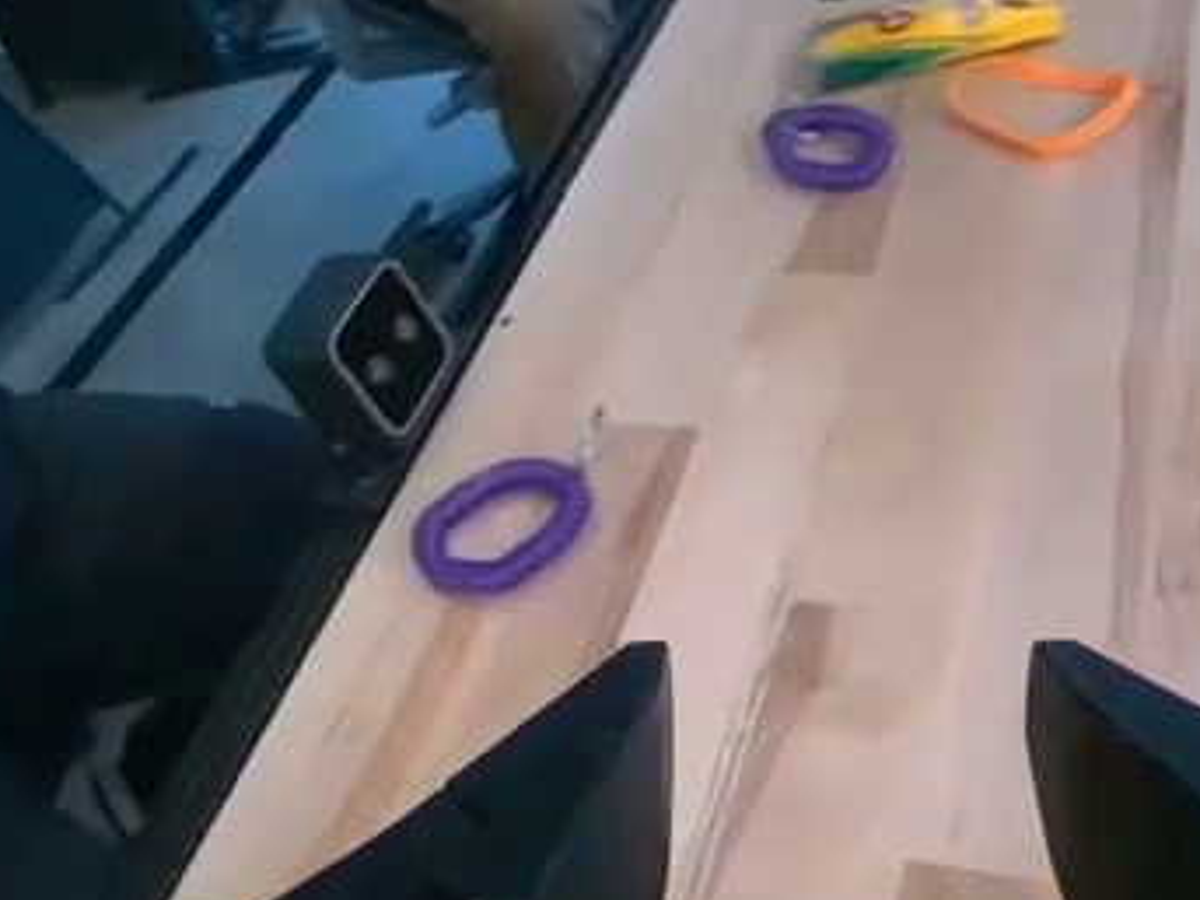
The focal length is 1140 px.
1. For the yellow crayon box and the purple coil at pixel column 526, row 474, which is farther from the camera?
yellow crayon box
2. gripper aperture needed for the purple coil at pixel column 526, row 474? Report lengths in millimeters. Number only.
54
